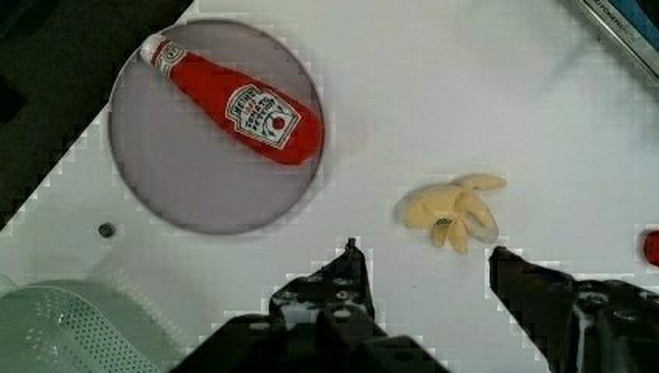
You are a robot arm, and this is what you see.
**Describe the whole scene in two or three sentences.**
A black gripper reaches in from the bottom of the view over a white tabletop. A plush-looking red ketchup bottle lies on a round greyish-purple plate, and a small pale yellow soft object with several limb-like parts lies on the table to the right. A pale green perforated container is at the lower left, with a partly visible red object at the right edge and a blue and silver item in the top right corner.

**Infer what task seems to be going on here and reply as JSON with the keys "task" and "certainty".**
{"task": "tabletop pick-and-place with soft toy-like objects, perhaps moving them onto or off a plate", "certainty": "low, since the gripper isn't holding anything visible"}

**From this vantage point, how far off is the point at [148, 303]? Measure in mm. A rough figure will do.**
560

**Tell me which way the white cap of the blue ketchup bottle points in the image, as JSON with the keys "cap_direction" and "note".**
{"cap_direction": "upper left", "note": "The ketchup bottle is red, not blue."}

